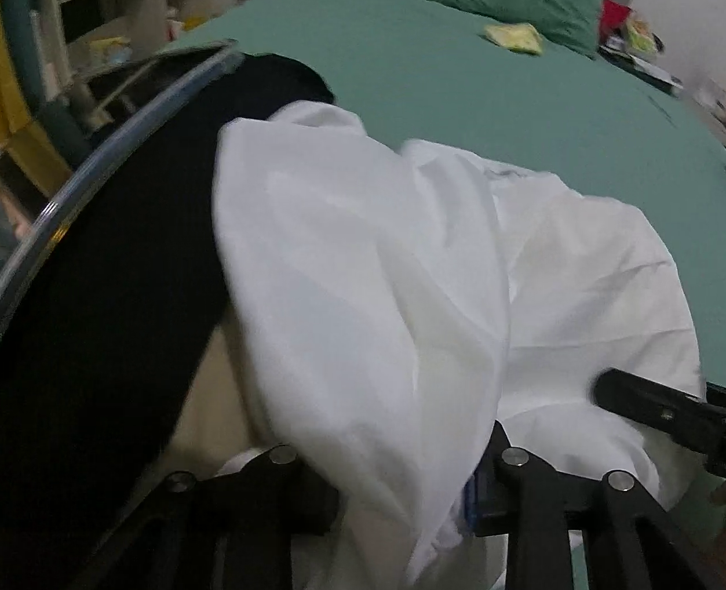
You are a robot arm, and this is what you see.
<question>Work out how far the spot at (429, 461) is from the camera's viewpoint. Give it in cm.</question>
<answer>Roughly 7.6 centimetres</answer>
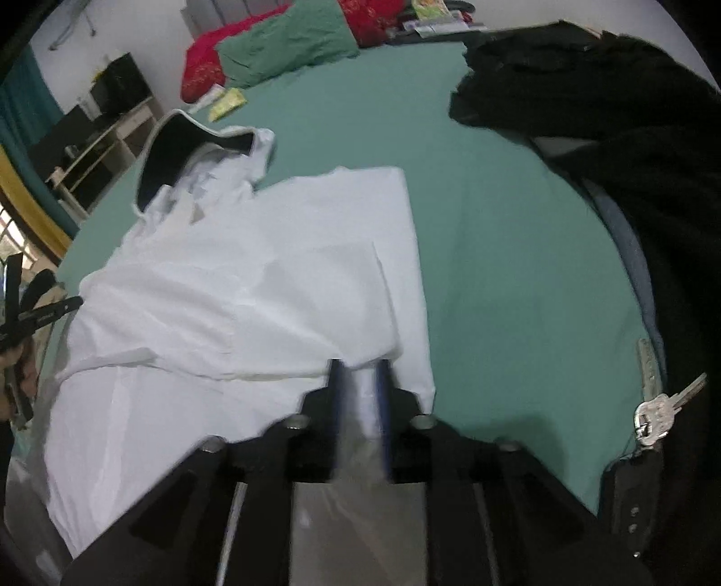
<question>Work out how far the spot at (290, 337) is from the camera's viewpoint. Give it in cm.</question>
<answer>Roughly 14.6 centimetres</answer>
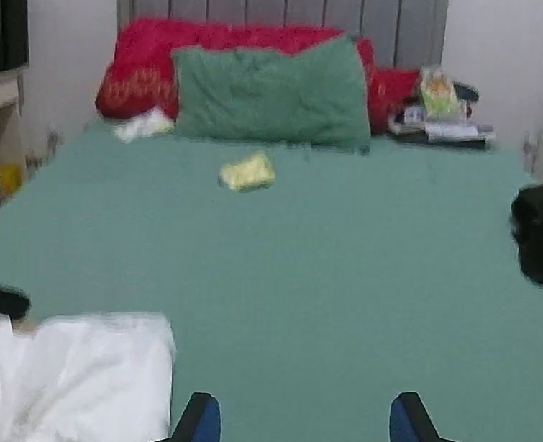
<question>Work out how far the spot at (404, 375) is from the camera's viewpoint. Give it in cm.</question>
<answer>Roughly 49.0 centimetres</answer>
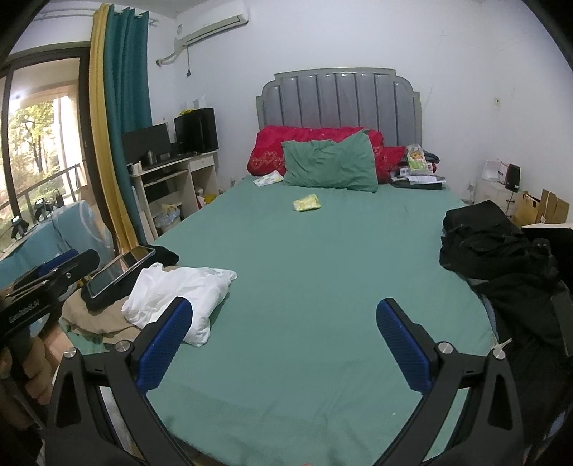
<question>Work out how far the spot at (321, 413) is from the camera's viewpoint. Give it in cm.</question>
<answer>Roughly 26.3 centimetres</answer>
